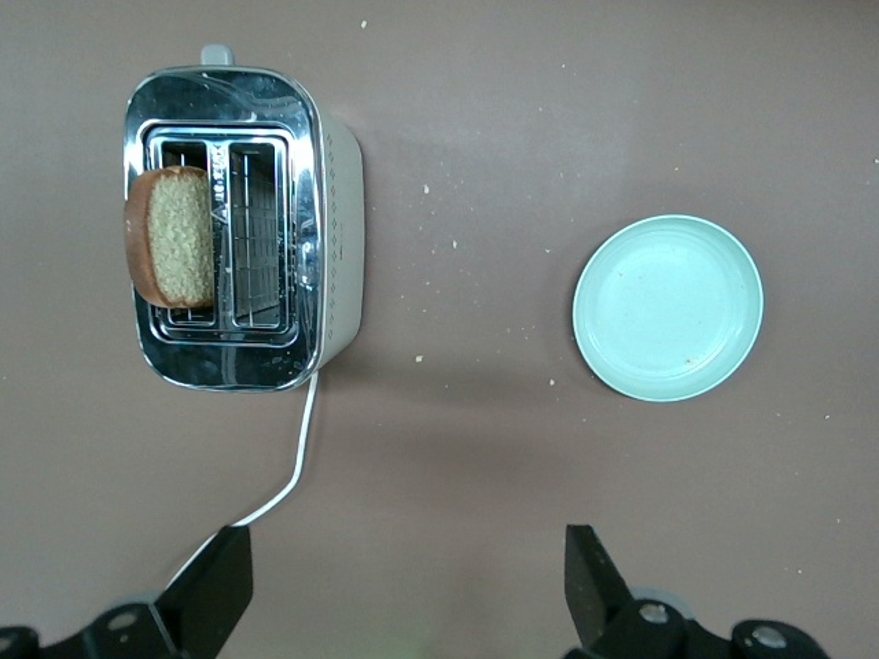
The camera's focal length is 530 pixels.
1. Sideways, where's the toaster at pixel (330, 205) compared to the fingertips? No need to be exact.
79 millimeters left
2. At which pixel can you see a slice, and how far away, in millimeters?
(173, 236), 384 millimeters
